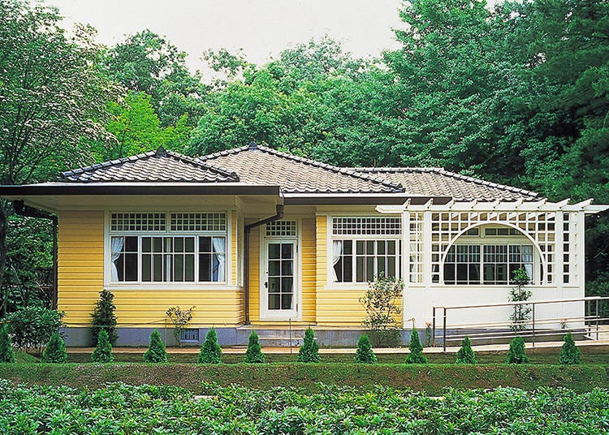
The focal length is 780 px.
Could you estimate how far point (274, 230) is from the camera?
17750mm

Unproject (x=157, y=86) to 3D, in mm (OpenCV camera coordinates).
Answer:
(-7723, -6872, 41094)

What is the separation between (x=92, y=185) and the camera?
48.2ft

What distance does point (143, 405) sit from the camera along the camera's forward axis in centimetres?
729

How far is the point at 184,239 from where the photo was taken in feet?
51.9

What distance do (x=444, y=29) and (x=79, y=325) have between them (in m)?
20.9

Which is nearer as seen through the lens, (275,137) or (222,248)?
(222,248)

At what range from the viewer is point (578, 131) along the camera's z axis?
26453 mm

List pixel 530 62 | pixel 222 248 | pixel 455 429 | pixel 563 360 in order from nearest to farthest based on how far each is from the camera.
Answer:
pixel 455 429 < pixel 563 360 < pixel 222 248 < pixel 530 62

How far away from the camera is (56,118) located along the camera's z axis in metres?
19.6

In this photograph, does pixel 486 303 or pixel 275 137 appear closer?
pixel 486 303

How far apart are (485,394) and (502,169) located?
22.0 metres

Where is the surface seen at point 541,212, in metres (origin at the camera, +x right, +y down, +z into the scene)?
(4.87, -0.11, 16.14)

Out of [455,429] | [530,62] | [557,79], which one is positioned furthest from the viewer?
[530,62]

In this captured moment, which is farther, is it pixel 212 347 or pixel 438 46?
pixel 438 46

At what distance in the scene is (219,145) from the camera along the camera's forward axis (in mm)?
31219

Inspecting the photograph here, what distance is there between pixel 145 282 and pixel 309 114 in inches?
705

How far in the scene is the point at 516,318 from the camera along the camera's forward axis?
1566cm

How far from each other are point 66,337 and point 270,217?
4907 millimetres

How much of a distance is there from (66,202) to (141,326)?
290 centimetres

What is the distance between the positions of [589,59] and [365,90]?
1239cm

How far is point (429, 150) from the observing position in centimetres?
2892

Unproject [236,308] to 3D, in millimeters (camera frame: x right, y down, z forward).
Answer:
(-1363, 1836, 15766)
